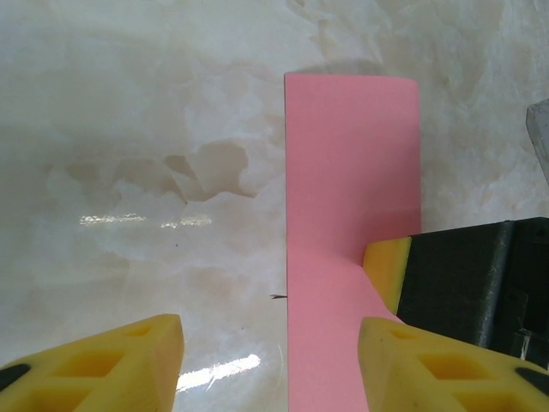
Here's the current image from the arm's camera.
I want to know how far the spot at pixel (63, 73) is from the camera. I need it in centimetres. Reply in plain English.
About 12.0 centimeters.
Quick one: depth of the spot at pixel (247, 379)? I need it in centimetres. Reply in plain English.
It's roughly 16.4 centimeters from the lens.
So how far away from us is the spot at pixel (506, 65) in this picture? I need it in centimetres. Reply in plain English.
Depth: 33.5 centimeters.
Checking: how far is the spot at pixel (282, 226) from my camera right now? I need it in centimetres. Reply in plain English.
The camera is 17.5 centimeters from the spot at pixel (282, 226).
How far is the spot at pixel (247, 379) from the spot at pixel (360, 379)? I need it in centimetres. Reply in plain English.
Estimated: 8.6 centimeters.
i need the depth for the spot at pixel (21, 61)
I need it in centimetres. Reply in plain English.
I'd say 11.3 centimeters.
